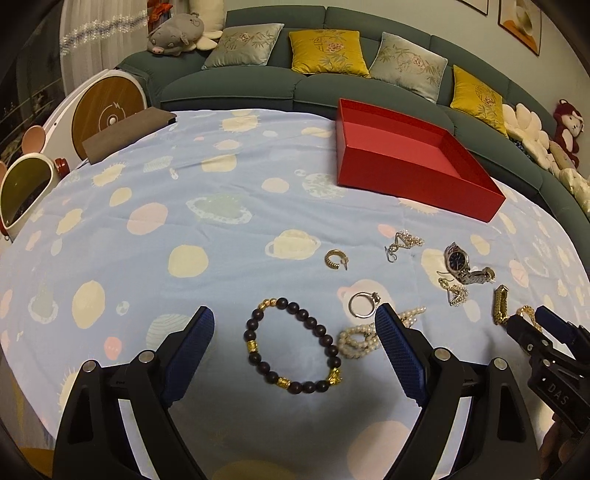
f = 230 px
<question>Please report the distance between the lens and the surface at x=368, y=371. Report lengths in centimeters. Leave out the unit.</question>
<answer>12.9</answer>
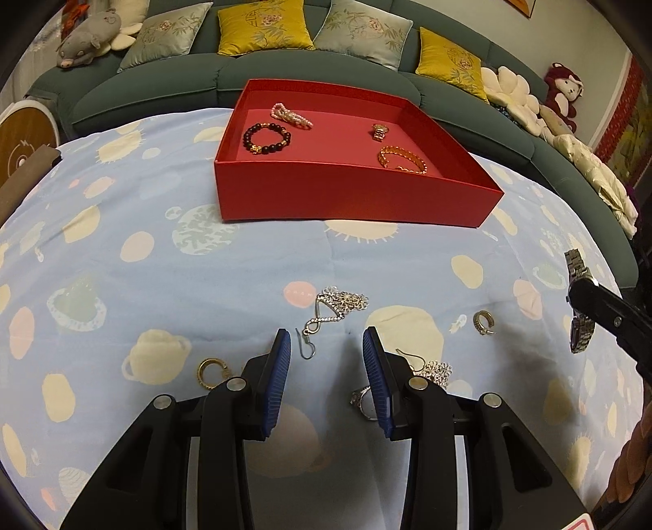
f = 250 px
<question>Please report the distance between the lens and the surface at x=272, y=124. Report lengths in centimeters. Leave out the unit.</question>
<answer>25.6</answer>
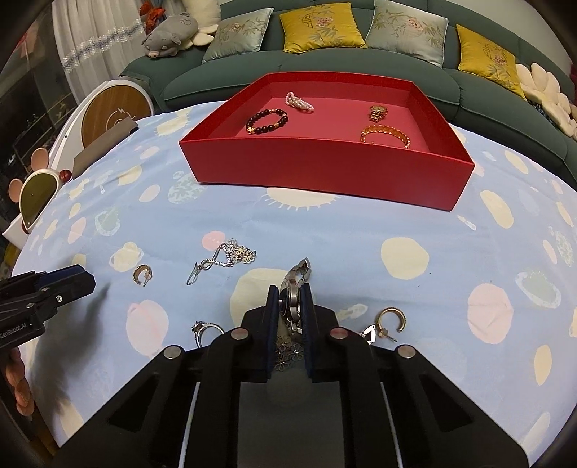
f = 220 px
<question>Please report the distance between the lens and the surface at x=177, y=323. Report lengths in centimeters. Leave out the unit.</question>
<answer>12.4</answer>
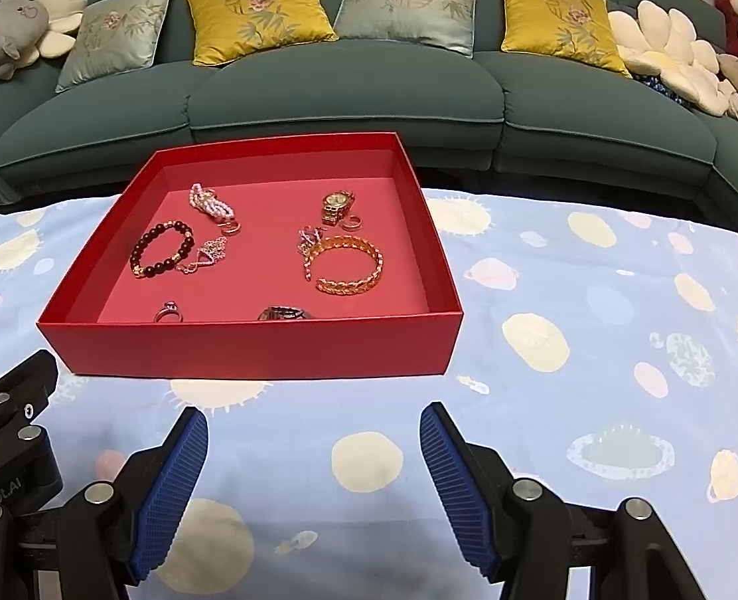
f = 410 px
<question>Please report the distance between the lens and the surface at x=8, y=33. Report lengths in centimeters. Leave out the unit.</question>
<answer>67.2</answer>
